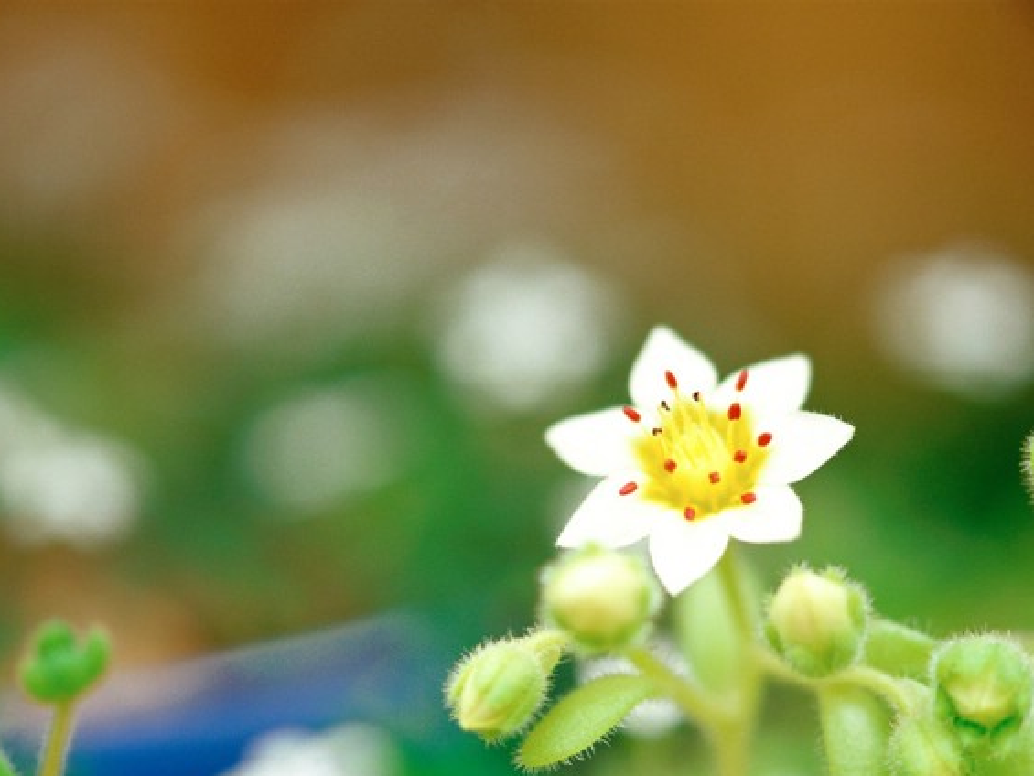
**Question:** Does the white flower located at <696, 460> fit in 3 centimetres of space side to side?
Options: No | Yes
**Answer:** Yes

